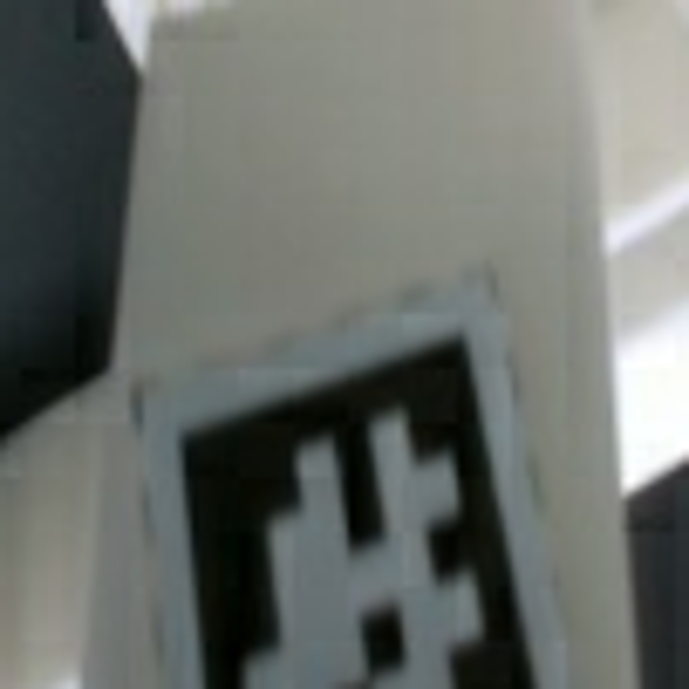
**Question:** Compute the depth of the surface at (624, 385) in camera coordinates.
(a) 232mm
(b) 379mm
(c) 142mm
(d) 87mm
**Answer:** (c) 142mm

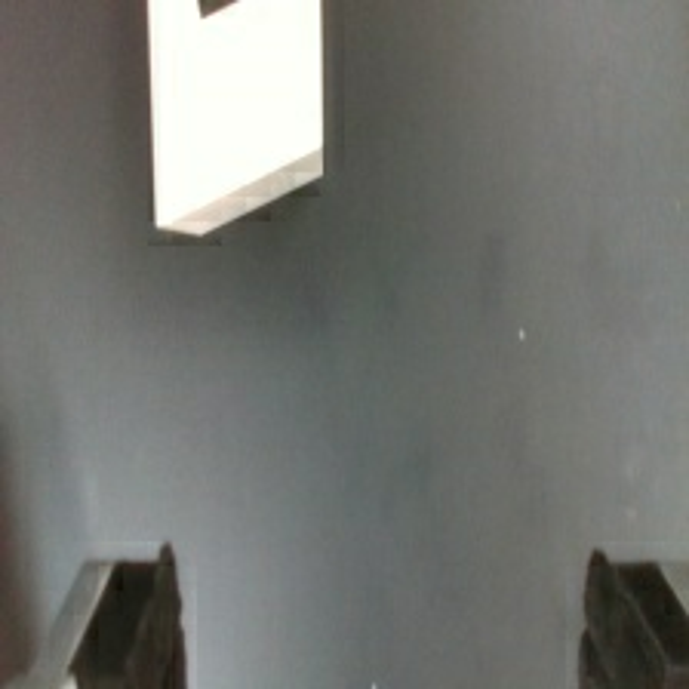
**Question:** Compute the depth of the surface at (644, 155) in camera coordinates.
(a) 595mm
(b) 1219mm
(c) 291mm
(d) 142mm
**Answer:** (d) 142mm

